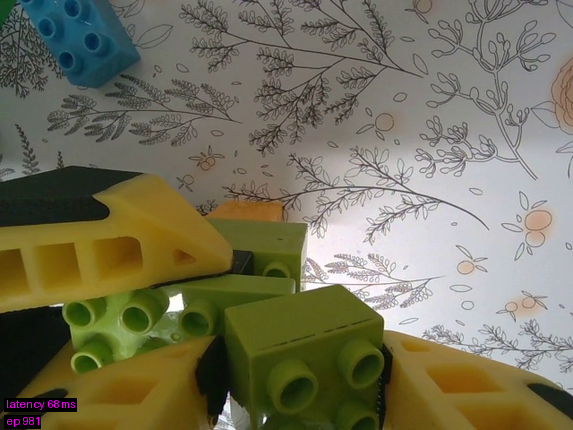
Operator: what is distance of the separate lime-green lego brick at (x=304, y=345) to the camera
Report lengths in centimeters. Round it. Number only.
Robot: 7
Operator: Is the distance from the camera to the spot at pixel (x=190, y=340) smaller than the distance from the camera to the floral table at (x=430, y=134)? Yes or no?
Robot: Yes
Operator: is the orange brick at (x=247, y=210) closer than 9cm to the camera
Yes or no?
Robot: No
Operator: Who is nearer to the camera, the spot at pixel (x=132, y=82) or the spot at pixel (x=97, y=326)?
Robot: spot at pixel (x=97, y=326)
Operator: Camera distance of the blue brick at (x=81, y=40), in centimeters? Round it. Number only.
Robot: 16
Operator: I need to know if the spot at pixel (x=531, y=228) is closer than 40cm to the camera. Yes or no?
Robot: Yes
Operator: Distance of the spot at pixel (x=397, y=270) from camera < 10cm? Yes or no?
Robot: No
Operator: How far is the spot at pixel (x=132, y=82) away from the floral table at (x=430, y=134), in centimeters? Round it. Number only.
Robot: 16
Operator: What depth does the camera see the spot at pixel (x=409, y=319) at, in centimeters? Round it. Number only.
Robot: 20
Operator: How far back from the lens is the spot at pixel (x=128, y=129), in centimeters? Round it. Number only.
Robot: 19
